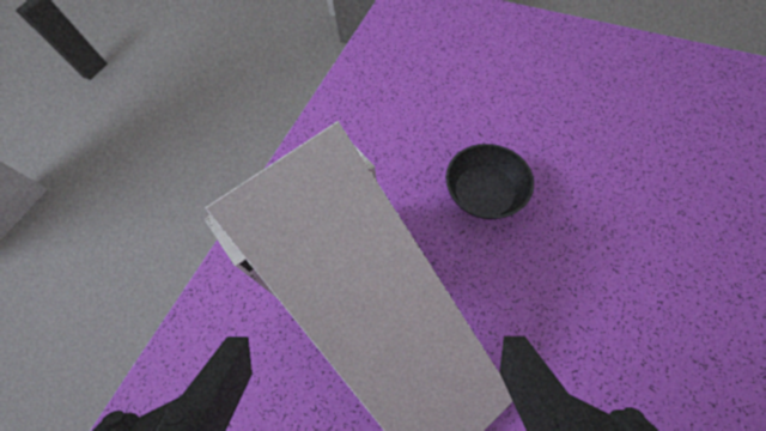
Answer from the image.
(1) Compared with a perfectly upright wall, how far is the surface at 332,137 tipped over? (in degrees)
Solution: 52 degrees
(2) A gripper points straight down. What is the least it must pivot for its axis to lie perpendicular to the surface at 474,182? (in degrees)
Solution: 0 degrees
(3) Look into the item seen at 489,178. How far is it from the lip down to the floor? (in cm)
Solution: 2.0 cm
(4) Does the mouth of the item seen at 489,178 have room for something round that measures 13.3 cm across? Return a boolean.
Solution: false
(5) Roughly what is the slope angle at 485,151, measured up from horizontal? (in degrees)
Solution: 67 degrees
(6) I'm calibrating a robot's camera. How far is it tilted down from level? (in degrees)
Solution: 64 degrees
